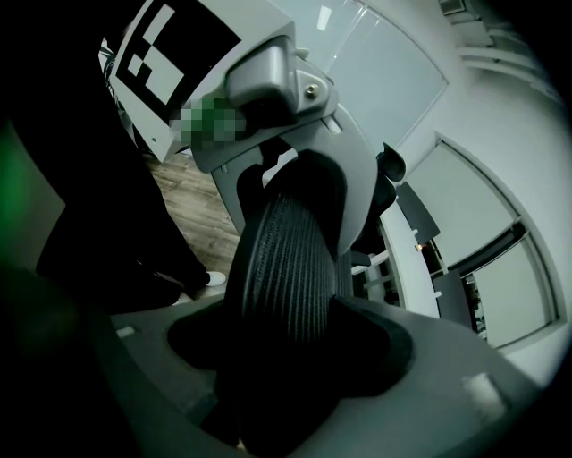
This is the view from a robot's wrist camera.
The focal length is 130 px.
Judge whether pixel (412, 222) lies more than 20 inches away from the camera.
yes
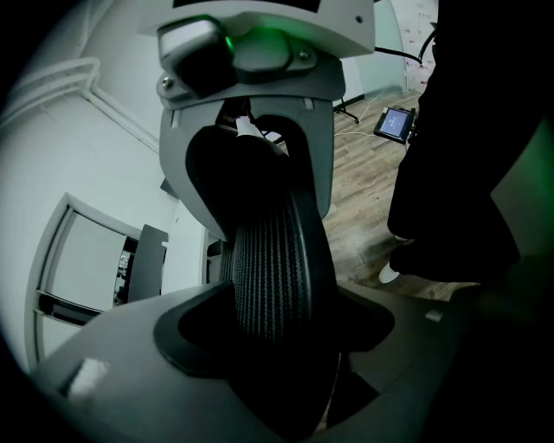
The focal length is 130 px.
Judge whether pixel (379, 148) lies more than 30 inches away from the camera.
yes
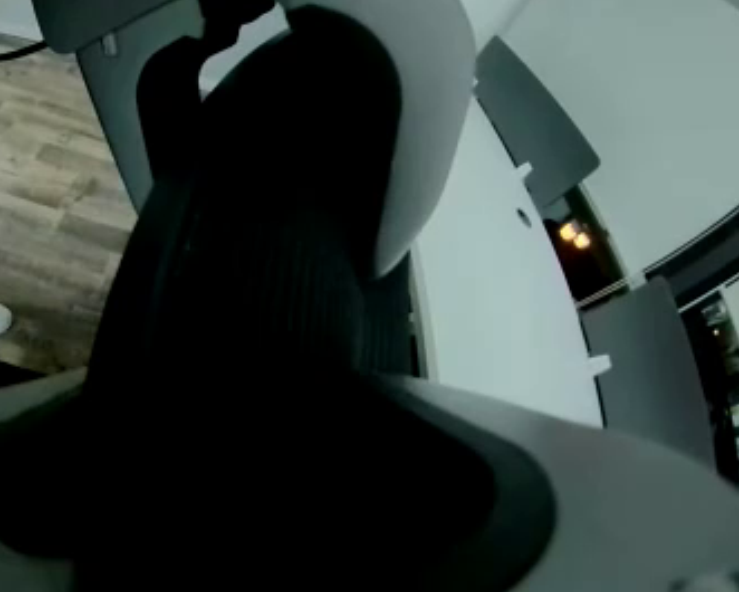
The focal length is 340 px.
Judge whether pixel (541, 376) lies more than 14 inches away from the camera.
yes
